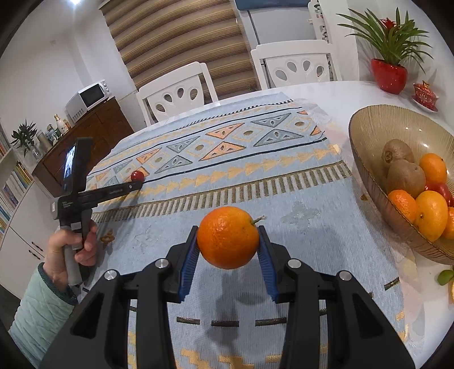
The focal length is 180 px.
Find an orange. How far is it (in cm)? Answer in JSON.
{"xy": [227, 235], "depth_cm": 9.6}
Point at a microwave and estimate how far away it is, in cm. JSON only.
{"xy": [96, 92], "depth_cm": 121.8}
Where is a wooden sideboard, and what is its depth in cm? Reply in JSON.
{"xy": [104, 123], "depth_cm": 133.8}
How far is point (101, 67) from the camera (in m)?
1.250
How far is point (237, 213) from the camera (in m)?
0.106
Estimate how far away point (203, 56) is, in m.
1.369
